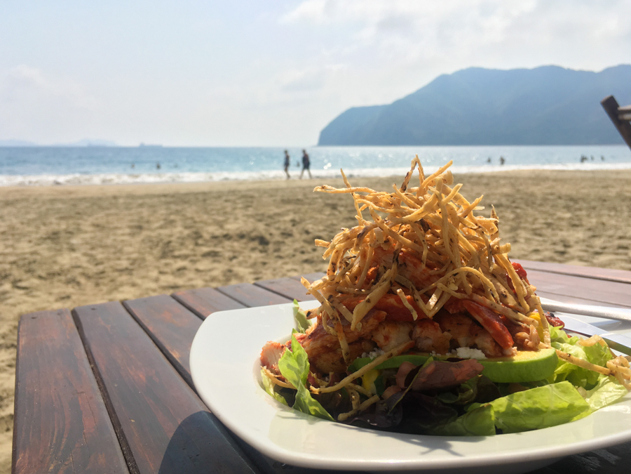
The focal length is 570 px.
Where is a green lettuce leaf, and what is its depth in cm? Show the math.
Pixel: (539, 408)
Edge pixels: (494, 415), (584, 399)
Span in the image = sqrt((584 - 494)^2 + (415 - 399)^2) = 91 px
Real span: about 4.4 cm
Distance from the camera = focal length * real span / span in the image = 570 * 4.4 / 91 = 27.6 cm
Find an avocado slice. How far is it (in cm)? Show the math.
Pixel: (492, 366)
Edge pixels: (353, 362), (555, 366)
Span in the image = sqrt((555 - 353)^2 + (366 - 362)^2) = 202 px
Real span: about 10.6 cm
Distance from the camera = focal length * real span / span in the image = 570 * 10.6 / 202 = 29.9 cm
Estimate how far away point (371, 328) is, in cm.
31.8
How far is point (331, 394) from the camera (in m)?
0.31
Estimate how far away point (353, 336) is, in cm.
32.2
